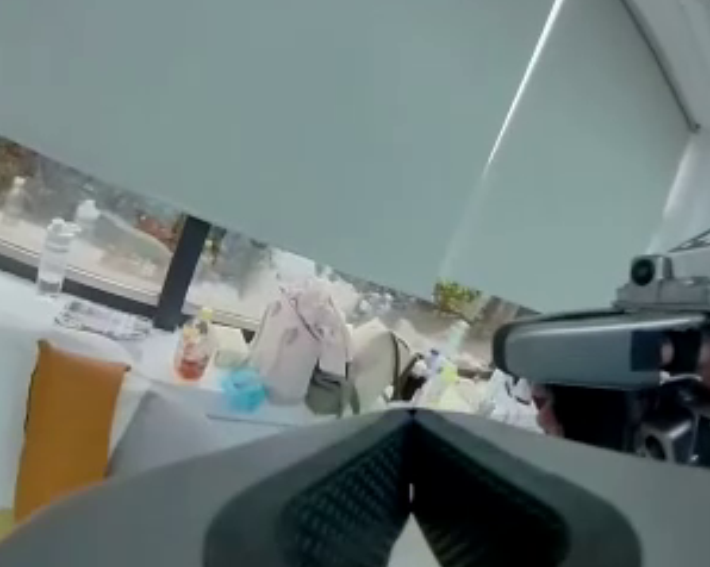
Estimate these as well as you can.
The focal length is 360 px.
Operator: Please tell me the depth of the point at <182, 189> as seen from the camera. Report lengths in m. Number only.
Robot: 0.972
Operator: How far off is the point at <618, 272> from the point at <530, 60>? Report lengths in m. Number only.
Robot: 1.508
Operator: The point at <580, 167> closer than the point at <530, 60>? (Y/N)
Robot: N
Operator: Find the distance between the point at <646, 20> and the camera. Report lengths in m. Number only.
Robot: 1.253
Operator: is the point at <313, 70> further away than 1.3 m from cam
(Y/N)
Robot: N
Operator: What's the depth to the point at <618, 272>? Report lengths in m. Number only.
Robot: 1.910
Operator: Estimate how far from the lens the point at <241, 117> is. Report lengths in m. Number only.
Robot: 0.944
